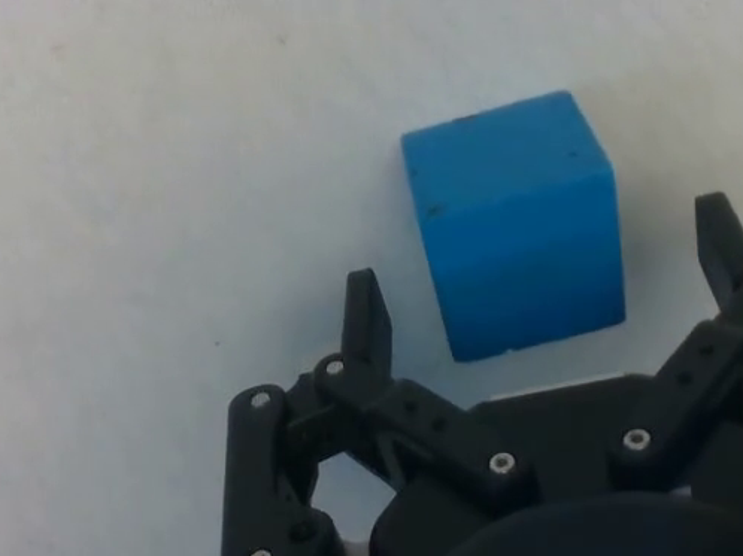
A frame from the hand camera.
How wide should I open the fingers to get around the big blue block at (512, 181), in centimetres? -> A gripper closing on the big blue block at (512, 181) needs an opening of about 4.6 centimetres.
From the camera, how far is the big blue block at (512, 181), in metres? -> The depth of the big blue block at (512, 181) is 0.213 metres.
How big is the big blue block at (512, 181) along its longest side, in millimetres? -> From one end to the other, the big blue block at (512, 181) is roughly 64 millimetres.
